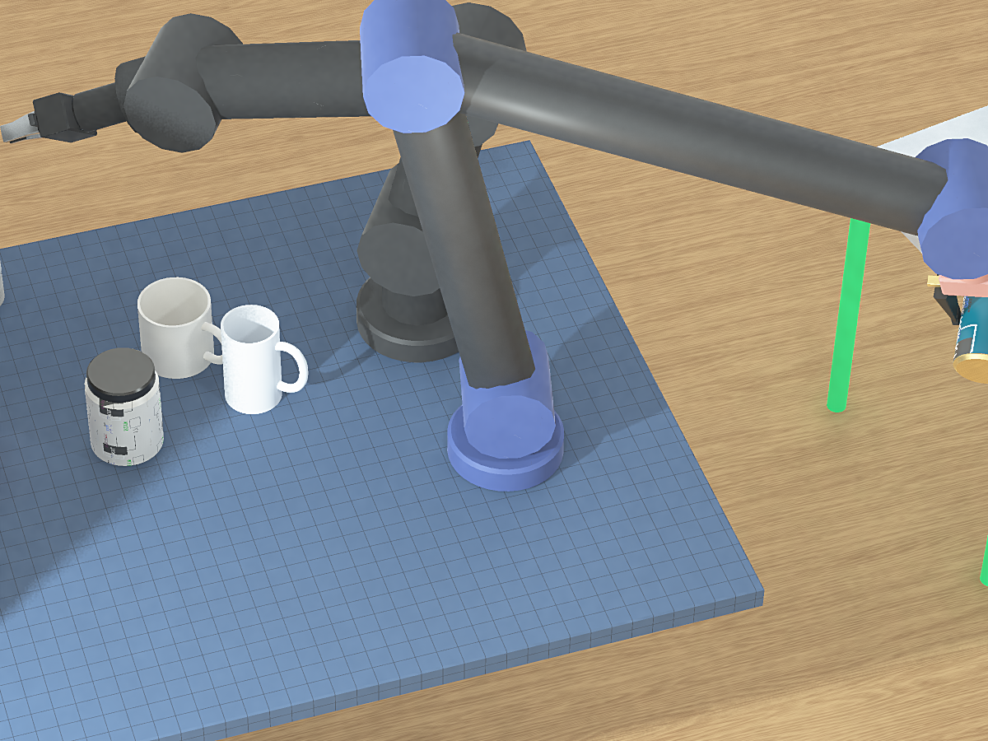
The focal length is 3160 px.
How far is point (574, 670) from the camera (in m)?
4.197
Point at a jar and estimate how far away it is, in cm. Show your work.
Position in the image: (123, 407)
Endpoints: (118, 348), (129, 464)
Apparent span = √((129 - 118)² + (464 - 348)²) = 117 px
True span ≈ 13.1 cm
Distance from the camera = focal length × true span / apparent span = 3160 × 13.1 / 117 = 353.8 cm
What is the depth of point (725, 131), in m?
3.177
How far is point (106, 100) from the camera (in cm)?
361.4
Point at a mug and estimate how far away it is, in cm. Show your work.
Position in the image: (255, 360)
Endpoints: (261, 306), (268, 410)
Apparent span = √((268 - 261)² + (410 - 306)²) = 104 px
True span ≈ 12.0 cm
Distance from the camera = focal length × true span / apparent span = 3160 × 12.0 / 104 = 364.6 cm
